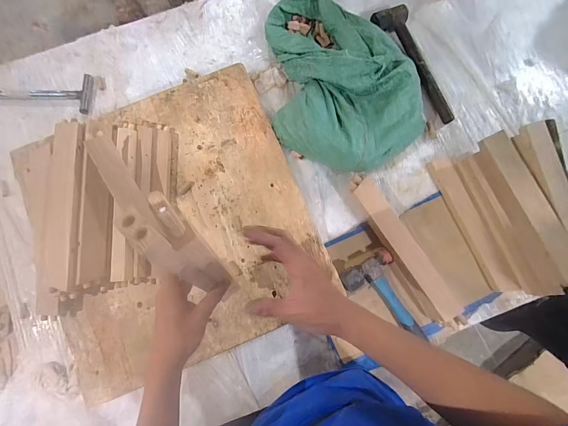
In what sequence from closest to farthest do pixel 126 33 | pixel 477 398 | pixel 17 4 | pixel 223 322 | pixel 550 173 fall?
pixel 477 398 → pixel 223 322 → pixel 550 173 → pixel 126 33 → pixel 17 4

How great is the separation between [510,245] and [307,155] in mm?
482

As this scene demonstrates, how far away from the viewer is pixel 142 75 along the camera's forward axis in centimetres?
74.5

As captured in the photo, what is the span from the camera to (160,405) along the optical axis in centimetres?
34.2

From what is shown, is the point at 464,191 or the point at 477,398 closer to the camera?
the point at 477,398

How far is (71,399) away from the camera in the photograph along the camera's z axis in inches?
23.29

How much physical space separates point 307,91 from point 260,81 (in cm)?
15.0

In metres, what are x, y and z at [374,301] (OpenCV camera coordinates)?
(0.201, 0.199, 0.667)

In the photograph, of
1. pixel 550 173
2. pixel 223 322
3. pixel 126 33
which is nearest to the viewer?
pixel 223 322

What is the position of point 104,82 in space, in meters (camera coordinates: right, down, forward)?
(-0.447, -0.323, 0.734)

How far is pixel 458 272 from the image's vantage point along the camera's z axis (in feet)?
2.293

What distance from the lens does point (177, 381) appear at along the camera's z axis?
363mm

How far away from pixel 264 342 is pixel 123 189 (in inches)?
17.25

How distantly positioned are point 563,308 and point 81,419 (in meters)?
1.099

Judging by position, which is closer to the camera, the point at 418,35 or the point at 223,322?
the point at 223,322

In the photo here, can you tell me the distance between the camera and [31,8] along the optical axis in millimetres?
1598

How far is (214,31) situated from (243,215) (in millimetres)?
500

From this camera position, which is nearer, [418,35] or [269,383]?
[269,383]

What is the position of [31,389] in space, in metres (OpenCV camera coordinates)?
(-0.547, 0.383, 0.597)

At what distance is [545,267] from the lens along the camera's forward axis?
62.3 cm

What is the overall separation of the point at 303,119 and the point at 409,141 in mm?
244

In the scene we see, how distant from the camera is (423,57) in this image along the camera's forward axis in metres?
0.796

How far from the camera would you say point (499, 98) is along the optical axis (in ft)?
2.600
